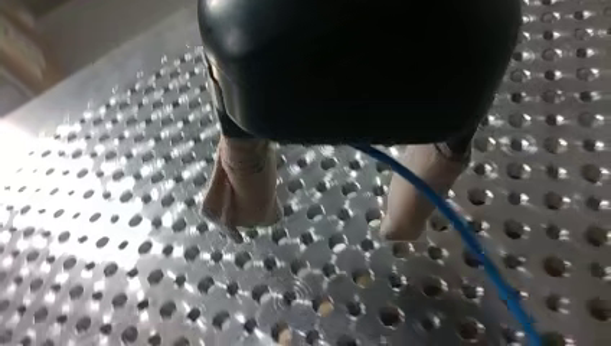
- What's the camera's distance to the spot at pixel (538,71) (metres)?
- Around 0.212 m
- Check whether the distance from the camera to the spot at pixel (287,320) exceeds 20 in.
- No
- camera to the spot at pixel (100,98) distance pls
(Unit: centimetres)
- Around 30.7 cm
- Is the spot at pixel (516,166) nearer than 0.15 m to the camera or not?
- No
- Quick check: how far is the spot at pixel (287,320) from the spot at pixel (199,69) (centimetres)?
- Around 18.7 cm
